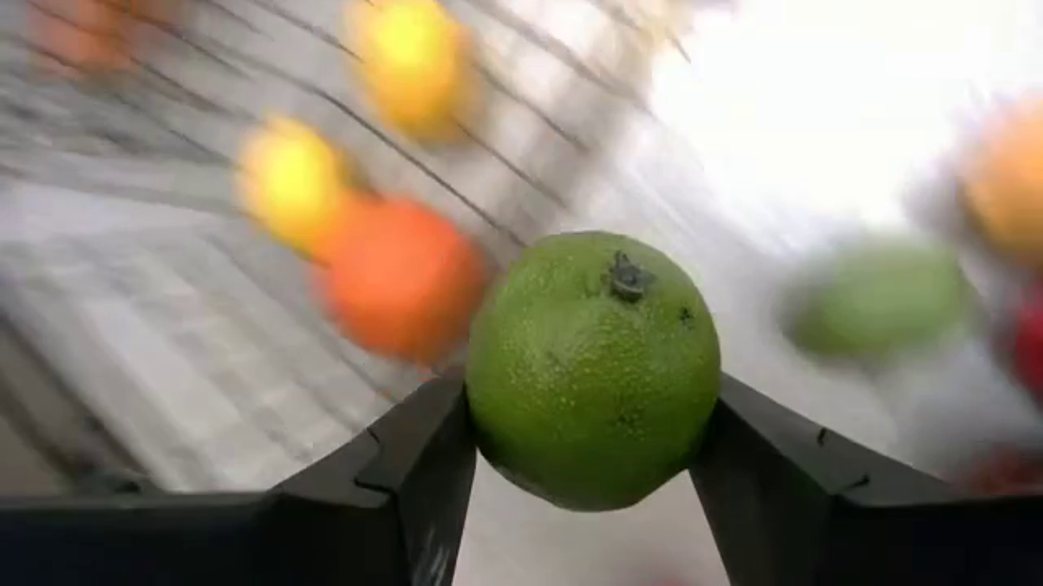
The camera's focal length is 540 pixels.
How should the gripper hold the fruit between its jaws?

Firmly but gently, without squashing it.

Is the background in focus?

No, the background is quite blurry.

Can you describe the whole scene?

A gripper with dark jaws holds a round green citrus fruit up close to the camera. Behind it, blurred yellow, orange, green and red objects are spread over a pale surface with dark lines across part of it. A bright patch of light shows toward the upper right.

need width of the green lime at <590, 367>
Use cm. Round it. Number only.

4

